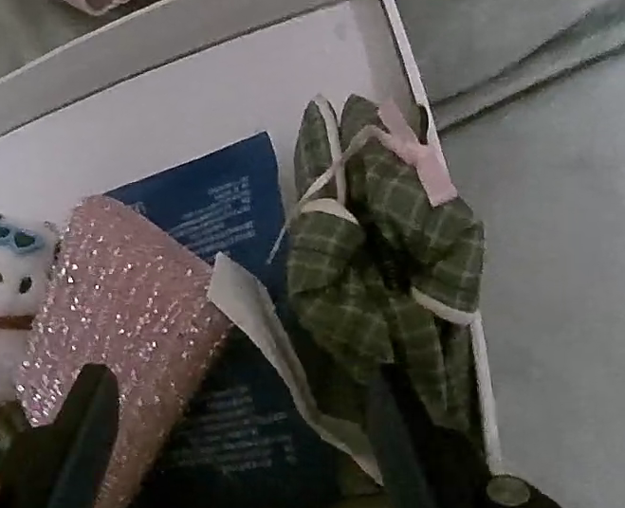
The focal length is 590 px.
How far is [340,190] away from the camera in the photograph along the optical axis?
141 millimetres

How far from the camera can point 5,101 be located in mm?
237

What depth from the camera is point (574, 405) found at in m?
0.173

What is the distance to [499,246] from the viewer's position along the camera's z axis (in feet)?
0.707

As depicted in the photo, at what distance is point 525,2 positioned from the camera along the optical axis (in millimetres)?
212

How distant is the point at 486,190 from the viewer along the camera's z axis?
231mm

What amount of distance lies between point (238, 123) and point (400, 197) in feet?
0.361

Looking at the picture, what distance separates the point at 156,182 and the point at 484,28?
0.144 meters

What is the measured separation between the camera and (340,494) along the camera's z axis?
166mm

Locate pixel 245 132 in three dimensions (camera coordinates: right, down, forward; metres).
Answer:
(-0.026, -0.047, 0.222)

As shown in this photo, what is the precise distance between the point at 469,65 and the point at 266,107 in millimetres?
86

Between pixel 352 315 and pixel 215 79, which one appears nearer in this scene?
pixel 352 315

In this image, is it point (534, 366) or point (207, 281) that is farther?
point (534, 366)

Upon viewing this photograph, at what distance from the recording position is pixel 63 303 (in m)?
0.192

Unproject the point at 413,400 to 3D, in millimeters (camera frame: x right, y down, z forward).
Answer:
(19, 26, 103)

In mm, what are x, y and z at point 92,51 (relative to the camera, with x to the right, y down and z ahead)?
(-90, -84, 219)

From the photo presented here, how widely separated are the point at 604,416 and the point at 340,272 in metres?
0.106

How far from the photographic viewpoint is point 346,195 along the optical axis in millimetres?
141

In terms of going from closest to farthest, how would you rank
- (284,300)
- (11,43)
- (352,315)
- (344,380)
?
1. (352,315)
2. (344,380)
3. (284,300)
4. (11,43)

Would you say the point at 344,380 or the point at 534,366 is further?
the point at 534,366

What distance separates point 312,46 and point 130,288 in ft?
0.385

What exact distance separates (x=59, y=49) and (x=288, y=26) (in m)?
0.096

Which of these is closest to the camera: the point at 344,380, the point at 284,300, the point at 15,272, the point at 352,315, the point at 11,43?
the point at 352,315
